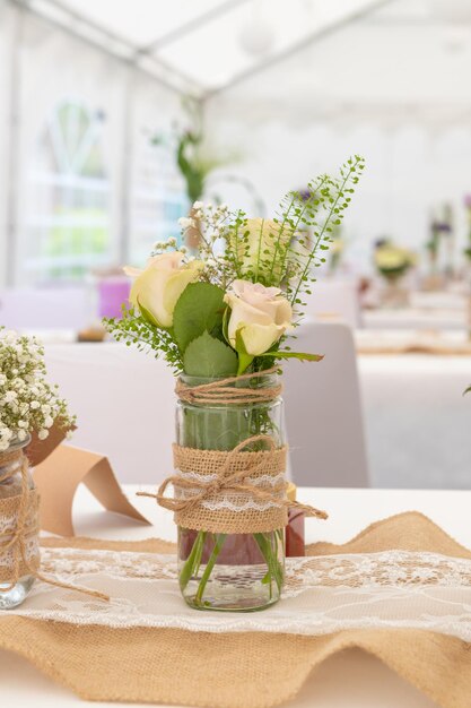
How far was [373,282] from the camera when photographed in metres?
6.92

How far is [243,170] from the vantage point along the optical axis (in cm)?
1159

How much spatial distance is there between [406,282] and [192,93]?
19.0 feet

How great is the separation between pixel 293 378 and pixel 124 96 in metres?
7.16

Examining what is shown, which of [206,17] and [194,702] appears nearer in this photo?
[194,702]

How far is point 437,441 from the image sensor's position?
2840 mm

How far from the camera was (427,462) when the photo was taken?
9.62 ft

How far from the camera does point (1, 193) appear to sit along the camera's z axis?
251 inches

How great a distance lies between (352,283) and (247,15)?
6.12 m

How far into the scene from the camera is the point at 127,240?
354 inches

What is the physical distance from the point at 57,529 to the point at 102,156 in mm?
7685

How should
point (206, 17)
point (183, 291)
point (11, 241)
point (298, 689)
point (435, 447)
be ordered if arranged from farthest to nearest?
1. point (206, 17)
2. point (11, 241)
3. point (435, 447)
4. point (183, 291)
5. point (298, 689)

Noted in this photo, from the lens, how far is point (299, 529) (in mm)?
1001

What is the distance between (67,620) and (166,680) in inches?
4.7

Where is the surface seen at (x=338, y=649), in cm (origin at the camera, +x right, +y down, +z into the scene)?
(7, 19, 71)

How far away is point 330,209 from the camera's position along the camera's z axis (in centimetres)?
84

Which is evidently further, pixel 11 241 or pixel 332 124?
pixel 332 124

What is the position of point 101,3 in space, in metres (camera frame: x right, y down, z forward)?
(-0.98, -2.55, 7.92)

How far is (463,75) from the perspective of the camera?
11102 mm

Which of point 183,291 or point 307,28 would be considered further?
point 307,28

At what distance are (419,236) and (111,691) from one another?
36.5 feet

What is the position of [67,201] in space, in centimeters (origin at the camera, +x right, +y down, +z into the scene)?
(-118, -106, 762)

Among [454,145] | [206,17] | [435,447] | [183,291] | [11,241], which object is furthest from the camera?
[454,145]
